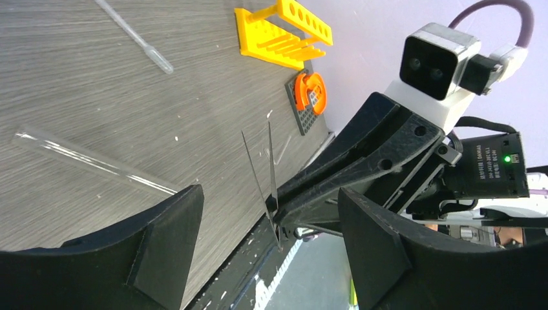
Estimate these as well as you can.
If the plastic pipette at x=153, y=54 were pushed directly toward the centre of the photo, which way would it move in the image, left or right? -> Right
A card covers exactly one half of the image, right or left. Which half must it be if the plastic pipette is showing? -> Right
